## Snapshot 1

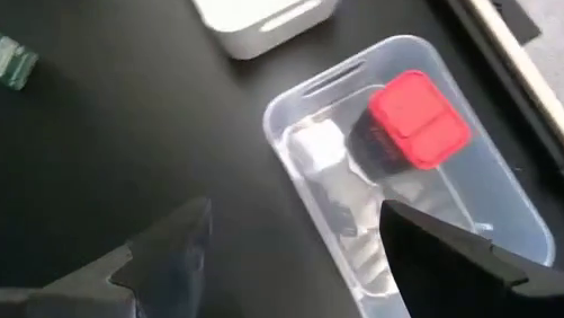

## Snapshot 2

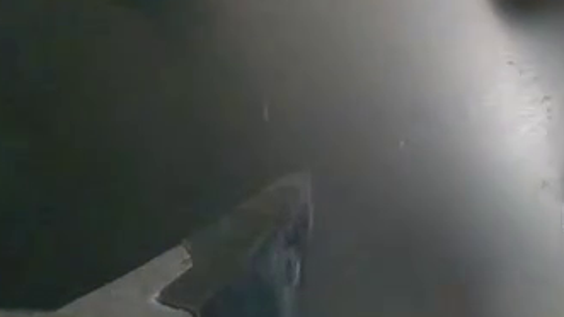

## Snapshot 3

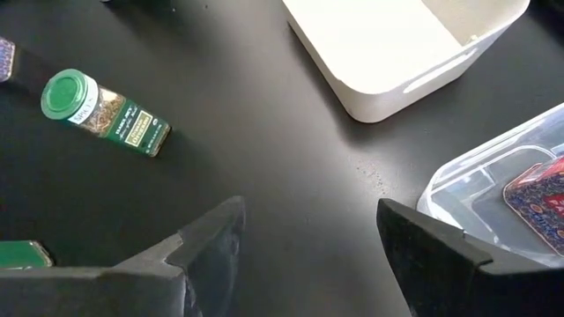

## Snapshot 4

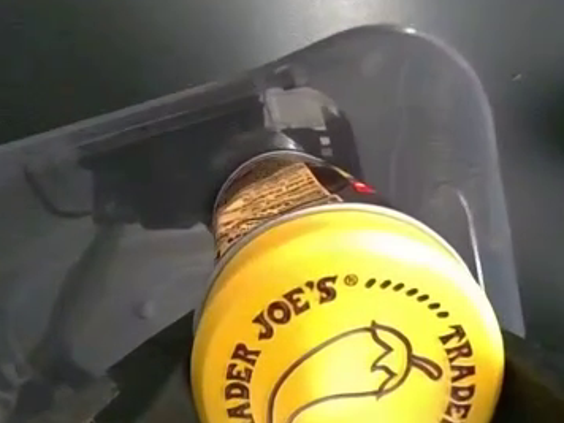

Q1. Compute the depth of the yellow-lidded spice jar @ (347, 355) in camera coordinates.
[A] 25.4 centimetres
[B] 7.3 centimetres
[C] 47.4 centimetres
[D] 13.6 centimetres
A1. [B]

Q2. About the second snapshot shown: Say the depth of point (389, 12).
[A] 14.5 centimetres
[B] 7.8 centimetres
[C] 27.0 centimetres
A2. [C]

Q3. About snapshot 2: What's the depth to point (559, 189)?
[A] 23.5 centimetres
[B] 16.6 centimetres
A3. [A]

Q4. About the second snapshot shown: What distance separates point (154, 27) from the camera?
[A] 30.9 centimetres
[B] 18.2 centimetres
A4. [A]

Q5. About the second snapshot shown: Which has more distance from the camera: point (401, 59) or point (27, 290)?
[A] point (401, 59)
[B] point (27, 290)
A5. [B]

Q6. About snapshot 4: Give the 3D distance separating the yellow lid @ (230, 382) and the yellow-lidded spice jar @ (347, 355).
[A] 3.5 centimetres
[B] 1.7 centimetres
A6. [B]

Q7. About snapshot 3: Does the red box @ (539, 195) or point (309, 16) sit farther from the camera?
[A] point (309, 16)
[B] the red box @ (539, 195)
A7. [A]

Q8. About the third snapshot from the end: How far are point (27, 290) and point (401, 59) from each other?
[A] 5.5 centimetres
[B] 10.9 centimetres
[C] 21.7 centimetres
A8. [C]

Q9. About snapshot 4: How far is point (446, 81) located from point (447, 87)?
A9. 0.2 centimetres

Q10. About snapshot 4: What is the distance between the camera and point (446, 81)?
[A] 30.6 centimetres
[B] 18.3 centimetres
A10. [B]

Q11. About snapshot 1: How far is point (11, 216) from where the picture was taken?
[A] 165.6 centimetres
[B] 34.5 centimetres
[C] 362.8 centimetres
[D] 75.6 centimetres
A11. [B]

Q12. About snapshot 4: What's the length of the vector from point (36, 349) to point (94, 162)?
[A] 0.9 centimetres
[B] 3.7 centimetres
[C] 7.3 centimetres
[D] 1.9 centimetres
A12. [C]

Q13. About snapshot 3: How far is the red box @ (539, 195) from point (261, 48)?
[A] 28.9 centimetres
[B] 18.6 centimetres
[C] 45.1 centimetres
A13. [A]

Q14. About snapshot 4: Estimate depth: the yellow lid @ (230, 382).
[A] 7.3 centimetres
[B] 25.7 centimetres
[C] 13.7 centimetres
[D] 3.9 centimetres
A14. [A]

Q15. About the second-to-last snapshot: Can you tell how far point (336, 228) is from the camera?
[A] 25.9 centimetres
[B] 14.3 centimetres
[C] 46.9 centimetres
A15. [A]

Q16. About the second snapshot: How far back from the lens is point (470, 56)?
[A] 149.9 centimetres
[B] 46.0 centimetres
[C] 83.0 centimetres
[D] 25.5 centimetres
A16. [D]

